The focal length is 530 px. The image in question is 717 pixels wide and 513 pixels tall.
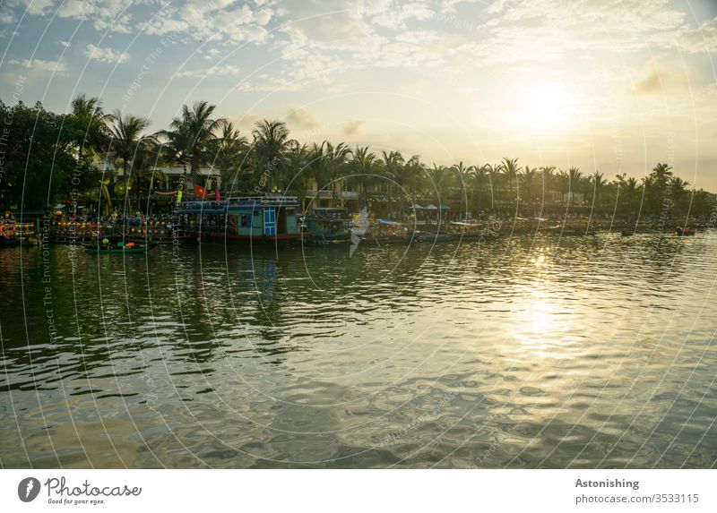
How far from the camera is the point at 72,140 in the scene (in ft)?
198

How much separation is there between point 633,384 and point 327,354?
8.18 meters

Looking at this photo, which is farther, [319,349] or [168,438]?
[319,349]

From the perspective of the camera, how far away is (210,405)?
1171 centimetres

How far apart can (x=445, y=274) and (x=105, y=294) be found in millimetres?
21111

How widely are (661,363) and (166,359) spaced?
1407cm

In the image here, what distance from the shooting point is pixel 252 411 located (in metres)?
11.4

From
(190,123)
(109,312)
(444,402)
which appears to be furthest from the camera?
(190,123)

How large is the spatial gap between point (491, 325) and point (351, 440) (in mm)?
11182

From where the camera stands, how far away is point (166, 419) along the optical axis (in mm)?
10898

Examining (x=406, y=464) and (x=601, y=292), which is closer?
(x=406, y=464)

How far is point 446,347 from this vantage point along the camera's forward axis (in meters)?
16.7

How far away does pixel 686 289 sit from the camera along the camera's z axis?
29688mm

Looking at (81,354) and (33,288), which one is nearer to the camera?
(81,354)

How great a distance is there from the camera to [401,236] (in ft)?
221

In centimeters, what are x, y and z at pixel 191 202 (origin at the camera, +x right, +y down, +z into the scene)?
(-2034, -654, 6488)

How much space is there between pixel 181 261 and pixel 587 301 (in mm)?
30276

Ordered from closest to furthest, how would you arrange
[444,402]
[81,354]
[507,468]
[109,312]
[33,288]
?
[507,468], [444,402], [81,354], [109,312], [33,288]

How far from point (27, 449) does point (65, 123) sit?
56438mm

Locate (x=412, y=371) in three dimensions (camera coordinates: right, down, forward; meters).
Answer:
(1.45, 3.10, 14.28)

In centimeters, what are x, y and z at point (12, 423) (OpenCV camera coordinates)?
(-692, 333, 1065)

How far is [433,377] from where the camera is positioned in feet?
45.2

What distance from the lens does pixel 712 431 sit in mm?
10461
